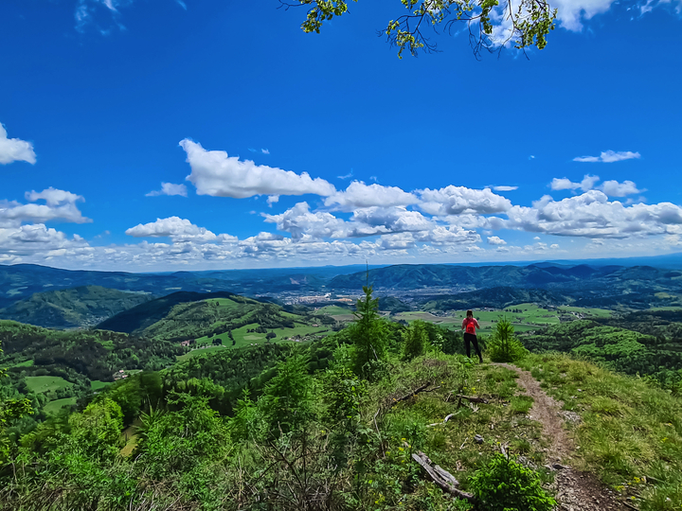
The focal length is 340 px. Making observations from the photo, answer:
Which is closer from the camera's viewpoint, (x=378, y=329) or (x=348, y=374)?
(x=348, y=374)

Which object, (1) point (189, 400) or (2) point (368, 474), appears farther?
(1) point (189, 400)

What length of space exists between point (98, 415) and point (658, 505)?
153 feet

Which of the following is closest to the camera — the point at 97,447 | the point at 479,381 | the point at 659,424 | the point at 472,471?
the point at 472,471

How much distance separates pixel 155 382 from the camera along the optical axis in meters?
59.7

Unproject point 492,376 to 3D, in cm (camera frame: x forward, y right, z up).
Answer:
(1328, 600, -478)

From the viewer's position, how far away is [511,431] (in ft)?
29.1

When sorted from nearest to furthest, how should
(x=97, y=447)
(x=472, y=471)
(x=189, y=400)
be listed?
1. (x=472, y=471)
2. (x=97, y=447)
3. (x=189, y=400)

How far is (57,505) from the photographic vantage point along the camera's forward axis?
19.0ft

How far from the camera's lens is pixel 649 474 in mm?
6253

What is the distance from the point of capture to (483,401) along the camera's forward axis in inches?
430

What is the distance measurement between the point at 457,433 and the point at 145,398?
59.5 meters

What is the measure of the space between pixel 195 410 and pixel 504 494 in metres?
26.5

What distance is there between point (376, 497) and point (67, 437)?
17.5 m

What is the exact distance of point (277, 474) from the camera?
209 inches

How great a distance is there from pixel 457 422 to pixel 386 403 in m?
2.25

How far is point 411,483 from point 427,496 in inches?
29.7

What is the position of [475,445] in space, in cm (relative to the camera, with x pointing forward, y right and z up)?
(830, 331, -464)

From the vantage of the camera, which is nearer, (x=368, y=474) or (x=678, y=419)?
(x=368, y=474)

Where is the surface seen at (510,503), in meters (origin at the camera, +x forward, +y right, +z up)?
(5.38, 2.70, -3.94)

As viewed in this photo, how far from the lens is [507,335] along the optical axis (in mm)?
17564

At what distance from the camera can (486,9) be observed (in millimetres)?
5116

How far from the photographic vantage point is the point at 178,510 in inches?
234
